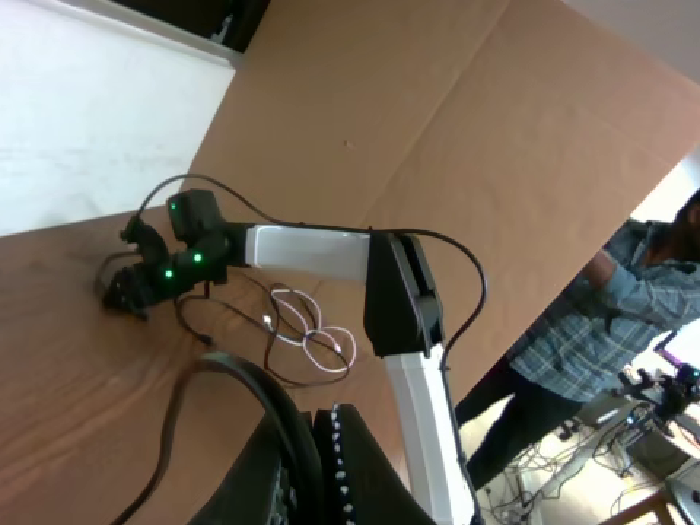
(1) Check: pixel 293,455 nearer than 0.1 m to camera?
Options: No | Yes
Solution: Yes
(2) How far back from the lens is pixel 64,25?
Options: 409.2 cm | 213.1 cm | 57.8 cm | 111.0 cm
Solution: 57.8 cm
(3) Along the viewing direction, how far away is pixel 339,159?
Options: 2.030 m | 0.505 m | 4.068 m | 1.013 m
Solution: 1.013 m
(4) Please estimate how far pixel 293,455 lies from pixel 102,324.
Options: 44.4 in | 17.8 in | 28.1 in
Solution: 28.1 in
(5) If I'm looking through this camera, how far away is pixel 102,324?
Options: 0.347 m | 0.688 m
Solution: 0.688 m
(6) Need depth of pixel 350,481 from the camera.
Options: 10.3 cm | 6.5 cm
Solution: 6.5 cm
